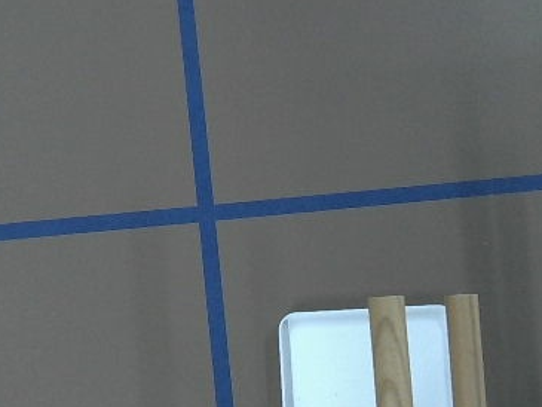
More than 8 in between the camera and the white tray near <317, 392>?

Yes.

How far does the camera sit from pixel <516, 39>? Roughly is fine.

18 in.

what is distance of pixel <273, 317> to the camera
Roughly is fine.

16 in.

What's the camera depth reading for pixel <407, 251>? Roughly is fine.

17 in.

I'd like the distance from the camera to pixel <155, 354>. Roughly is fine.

16 in.

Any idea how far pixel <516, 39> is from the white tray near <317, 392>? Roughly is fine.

10 in.

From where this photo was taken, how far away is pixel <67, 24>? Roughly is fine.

17 in.

